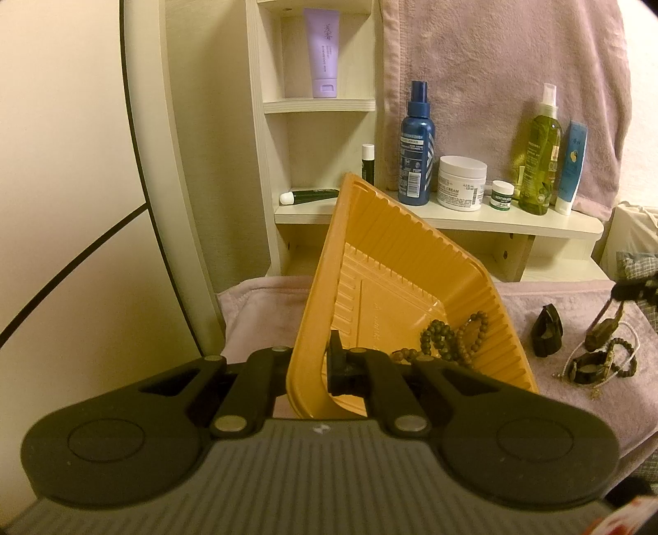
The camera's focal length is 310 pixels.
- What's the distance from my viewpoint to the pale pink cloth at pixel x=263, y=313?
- approx. 35.0 cm
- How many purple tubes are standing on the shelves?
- One purple tube
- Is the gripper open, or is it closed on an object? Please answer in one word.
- Closed
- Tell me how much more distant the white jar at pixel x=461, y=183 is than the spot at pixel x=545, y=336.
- approx. 7.1 cm
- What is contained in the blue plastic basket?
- The basket is yellow-orange rather than blue, and it contains dark beaded jewellery.
